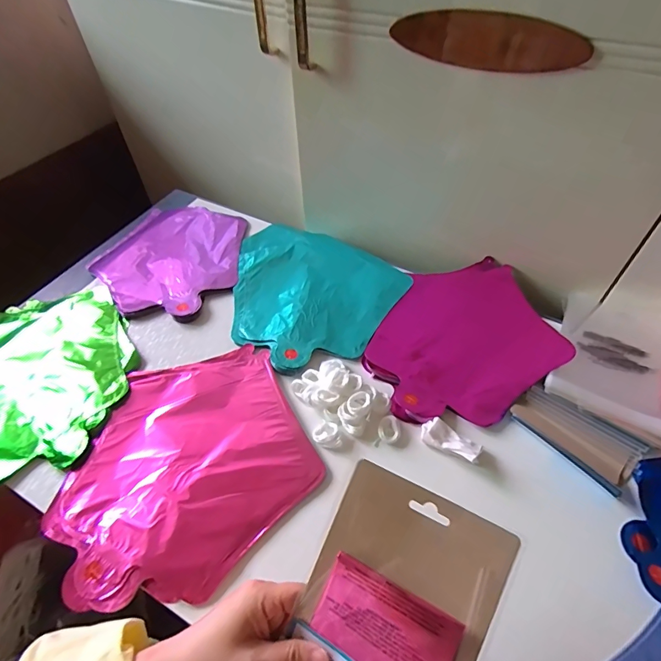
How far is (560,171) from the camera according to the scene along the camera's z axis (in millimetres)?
643

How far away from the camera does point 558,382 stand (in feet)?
1.531

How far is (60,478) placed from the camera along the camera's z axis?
0.430 m

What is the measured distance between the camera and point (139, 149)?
1.024 meters

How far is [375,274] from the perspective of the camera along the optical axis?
0.605 meters

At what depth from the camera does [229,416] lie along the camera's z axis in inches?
18.23

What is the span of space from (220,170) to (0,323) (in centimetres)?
82.4

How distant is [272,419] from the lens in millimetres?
461

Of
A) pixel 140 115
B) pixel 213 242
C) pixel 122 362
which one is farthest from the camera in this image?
pixel 140 115

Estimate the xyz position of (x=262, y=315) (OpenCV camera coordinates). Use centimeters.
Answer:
(-9.1, -2.0, 56.3)

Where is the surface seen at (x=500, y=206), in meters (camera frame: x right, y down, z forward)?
(0.278, -0.203, 0.690)

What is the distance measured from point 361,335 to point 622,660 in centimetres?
37.7

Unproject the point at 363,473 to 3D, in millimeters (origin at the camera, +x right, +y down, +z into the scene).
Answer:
(23, 101, 299)

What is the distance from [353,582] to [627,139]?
0.669 metres

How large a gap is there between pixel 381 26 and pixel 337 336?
0.381 m

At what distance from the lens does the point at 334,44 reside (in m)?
0.505

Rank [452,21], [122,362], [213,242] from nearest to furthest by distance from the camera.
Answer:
1. [452,21]
2. [122,362]
3. [213,242]

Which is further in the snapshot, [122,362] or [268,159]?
[268,159]

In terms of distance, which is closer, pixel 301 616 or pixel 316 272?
pixel 301 616

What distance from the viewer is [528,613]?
14.01 inches

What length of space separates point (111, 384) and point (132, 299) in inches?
5.32

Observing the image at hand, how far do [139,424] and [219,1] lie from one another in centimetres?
111.5

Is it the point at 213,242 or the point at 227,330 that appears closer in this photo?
the point at 227,330
